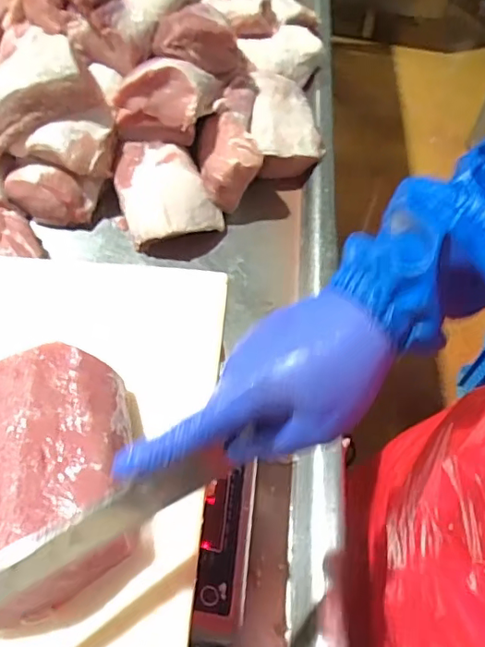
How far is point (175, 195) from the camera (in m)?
0.67
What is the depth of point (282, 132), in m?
0.76
